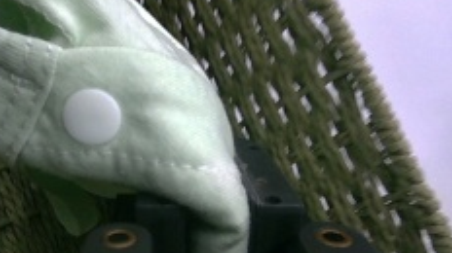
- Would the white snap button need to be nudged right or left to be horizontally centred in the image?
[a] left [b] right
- [b]
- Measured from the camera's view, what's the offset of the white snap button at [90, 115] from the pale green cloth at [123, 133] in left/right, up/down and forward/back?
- 0.6 cm to the left, 0.3 cm up, 0.0 cm back
